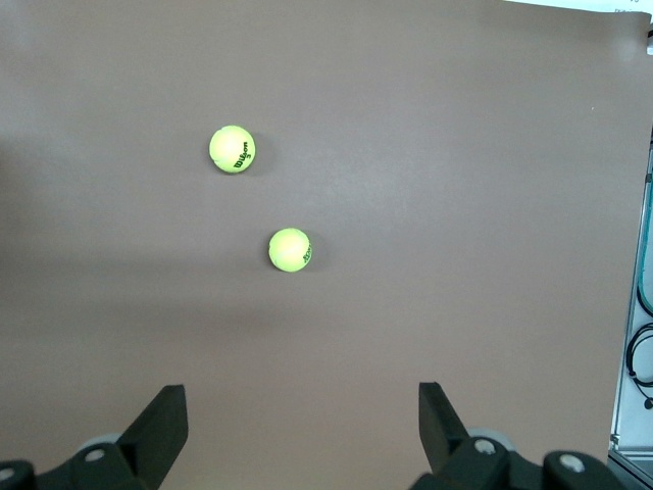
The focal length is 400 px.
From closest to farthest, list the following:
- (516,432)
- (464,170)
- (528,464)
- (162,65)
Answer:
1. (528,464)
2. (162,65)
3. (464,170)
4. (516,432)

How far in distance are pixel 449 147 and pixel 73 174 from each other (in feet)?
1.99

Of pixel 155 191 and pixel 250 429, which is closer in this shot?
pixel 155 191

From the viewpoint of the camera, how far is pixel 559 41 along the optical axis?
666 millimetres

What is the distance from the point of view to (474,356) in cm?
70.4

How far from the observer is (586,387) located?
2.399 ft

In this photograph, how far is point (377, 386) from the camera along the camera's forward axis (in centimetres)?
69.1

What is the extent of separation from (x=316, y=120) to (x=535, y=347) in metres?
0.56

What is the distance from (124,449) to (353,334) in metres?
0.58

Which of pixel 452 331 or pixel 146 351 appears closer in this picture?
pixel 146 351

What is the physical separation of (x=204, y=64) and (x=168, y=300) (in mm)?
380

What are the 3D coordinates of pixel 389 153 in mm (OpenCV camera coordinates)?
(100, -154, 656)

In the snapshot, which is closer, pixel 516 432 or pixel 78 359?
pixel 78 359

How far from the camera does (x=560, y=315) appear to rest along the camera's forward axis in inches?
28.07

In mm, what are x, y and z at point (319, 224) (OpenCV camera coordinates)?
(-15, -37, 656)

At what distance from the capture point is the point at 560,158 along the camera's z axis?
0.69m

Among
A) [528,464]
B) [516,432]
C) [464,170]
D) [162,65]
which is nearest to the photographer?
[528,464]

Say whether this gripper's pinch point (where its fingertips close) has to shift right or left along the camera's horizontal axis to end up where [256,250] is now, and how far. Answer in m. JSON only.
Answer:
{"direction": "left", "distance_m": 0.108}

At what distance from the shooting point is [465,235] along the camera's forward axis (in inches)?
26.84

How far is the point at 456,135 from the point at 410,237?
189 mm

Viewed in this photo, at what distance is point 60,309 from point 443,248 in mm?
637

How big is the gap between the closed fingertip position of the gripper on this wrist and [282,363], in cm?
53.1

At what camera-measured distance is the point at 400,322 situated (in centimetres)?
68.5

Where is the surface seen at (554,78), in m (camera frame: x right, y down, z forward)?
(0.387, -0.289, 0.671)

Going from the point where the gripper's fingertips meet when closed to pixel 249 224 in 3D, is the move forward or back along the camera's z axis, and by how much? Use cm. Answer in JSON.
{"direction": "forward", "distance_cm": 48.1}

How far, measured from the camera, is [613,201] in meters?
0.70

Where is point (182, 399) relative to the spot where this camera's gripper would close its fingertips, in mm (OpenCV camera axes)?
(-45, -2, -15)
